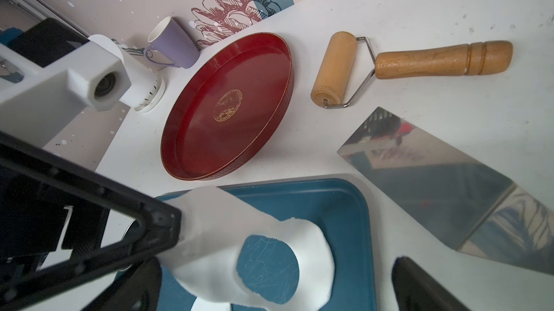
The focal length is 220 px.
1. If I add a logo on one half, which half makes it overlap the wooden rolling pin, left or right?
right
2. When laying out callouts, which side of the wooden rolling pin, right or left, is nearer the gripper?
left
